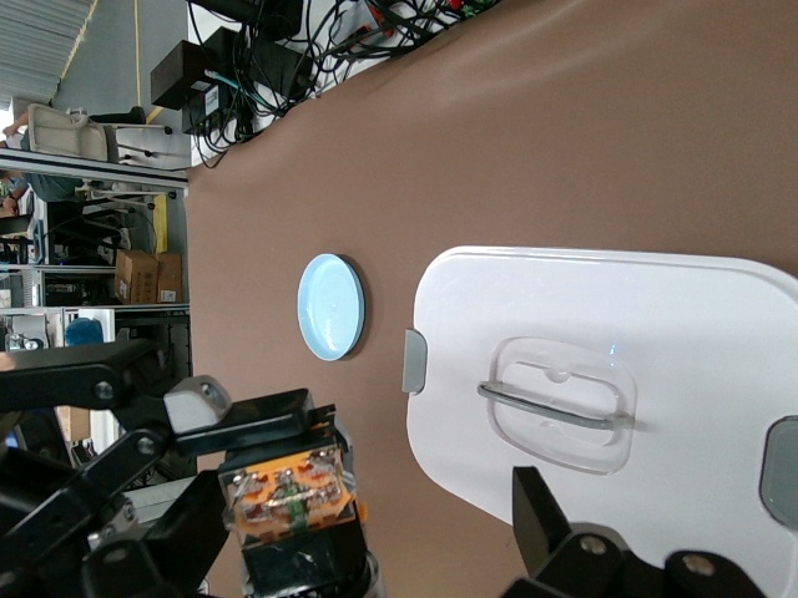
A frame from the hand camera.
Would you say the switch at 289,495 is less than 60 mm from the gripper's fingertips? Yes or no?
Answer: yes
